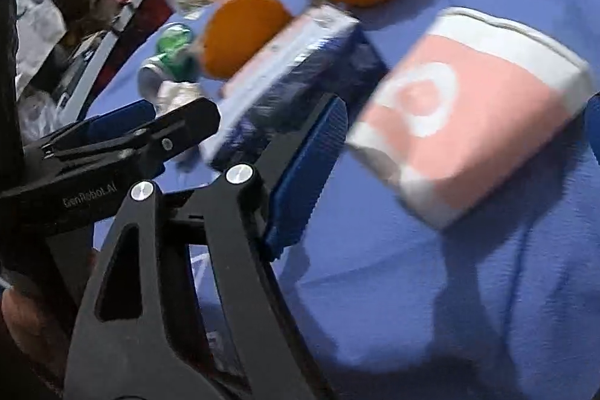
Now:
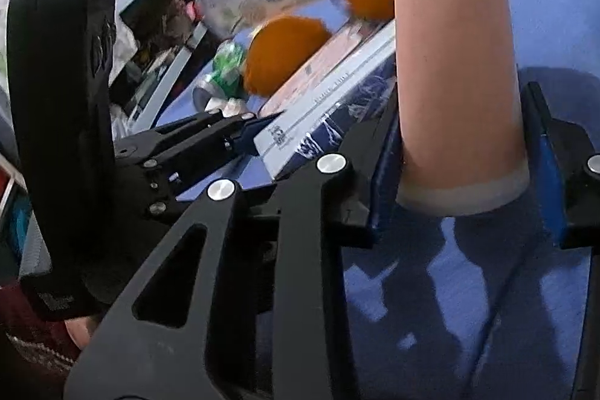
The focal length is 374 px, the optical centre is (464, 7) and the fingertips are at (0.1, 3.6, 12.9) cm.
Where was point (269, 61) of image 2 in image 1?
[228, 41]
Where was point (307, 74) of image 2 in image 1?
[274, 53]
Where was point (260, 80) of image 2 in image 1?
[218, 60]
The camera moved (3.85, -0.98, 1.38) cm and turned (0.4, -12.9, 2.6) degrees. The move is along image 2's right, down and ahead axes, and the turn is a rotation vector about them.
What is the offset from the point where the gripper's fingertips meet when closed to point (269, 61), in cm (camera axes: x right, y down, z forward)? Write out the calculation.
In image 1: (228, 41)
Lens distortion: too large to triangulate
Estimated depth: about 29.5 cm
Right of the camera: about -17.3 cm
Down from the camera: about 4.8 cm
Offset = (right, down, depth) - fingertips = (-17.3, 4.8, 29.5) - (0.1, 3.6, 12.9) = (-17.4, 1.2, 16.6) cm
If I closed now, would that point be between the fingertips? no
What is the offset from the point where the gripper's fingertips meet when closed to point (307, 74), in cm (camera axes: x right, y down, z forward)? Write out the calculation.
In image 1: (274, 53)
Lens distortion: too large to triangulate
Estimated depth: about 27.1 cm
Right of the camera: about -12.3 cm
Down from the camera: about 5.2 cm
Offset = (right, down, depth) - fingertips = (-12.3, 5.2, 27.1) - (0.1, 3.6, 12.9) = (-12.4, 1.6, 14.2) cm
If I closed now, would that point be between the fingertips? no
